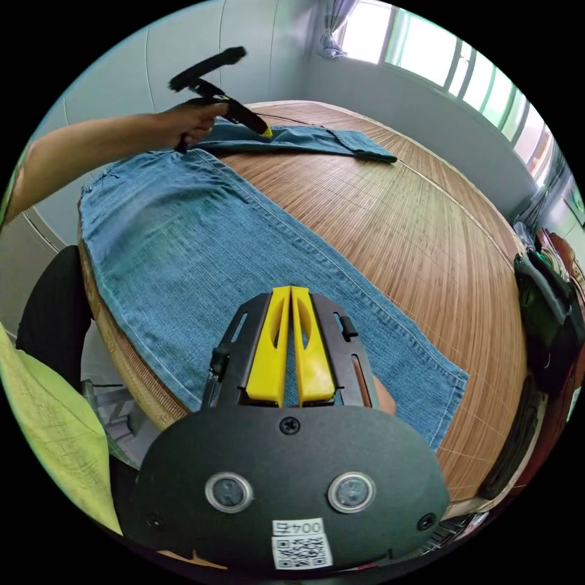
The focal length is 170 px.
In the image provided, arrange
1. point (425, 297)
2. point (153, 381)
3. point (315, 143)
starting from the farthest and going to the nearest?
1. point (315, 143)
2. point (425, 297)
3. point (153, 381)

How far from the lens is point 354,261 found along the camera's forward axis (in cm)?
22.8

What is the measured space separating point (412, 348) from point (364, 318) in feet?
0.268

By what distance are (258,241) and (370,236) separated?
6.94 inches

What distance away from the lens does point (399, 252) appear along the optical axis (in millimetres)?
246

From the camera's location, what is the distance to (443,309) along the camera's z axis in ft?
0.708

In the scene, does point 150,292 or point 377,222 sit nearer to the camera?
point 150,292

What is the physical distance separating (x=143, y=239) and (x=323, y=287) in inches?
11.66

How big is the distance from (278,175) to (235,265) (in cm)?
22.2

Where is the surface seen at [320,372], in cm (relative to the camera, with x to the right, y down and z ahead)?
(1.3, 3.2, 6.7)

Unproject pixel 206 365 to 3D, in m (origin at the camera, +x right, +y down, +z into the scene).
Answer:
(-0.087, 0.072, 0.157)

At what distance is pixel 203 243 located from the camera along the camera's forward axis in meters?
0.214

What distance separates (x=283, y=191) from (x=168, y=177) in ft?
0.931

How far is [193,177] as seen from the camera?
275 mm

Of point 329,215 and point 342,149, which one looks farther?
point 342,149

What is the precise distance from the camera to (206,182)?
26.9 cm

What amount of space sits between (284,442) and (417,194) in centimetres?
55.3

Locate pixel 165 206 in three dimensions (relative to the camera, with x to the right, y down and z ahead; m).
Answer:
(-0.233, -0.165, 0.241)

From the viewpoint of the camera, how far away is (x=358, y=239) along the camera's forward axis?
24.4 centimetres

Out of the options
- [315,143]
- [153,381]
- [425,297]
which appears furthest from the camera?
[315,143]

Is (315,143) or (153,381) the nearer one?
(153,381)

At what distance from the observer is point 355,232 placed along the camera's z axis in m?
0.249

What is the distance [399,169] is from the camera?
0.387m
